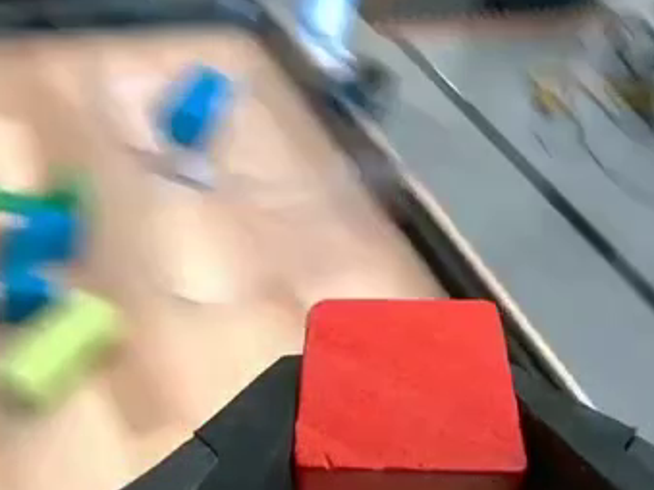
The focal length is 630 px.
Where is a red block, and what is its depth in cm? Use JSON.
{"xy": [409, 440], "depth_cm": 8.2}
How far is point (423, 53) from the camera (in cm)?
246.3
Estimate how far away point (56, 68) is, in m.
0.493
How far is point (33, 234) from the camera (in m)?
0.345
